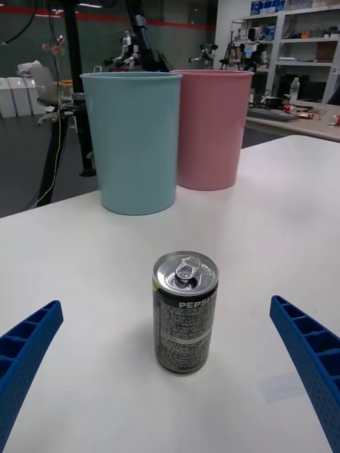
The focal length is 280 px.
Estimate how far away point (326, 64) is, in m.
5.841
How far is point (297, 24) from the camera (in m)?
6.205
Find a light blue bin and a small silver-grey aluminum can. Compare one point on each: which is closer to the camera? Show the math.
Light blue bin: at (134, 139), depth ≈ 42.7 cm
Small silver-grey aluminum can: at (185, 311), depth ≈ 20.7 cm
Depths: 20.7 < 42.7
Closer to the camera: small silver-grey aluminum can
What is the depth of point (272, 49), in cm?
653.5
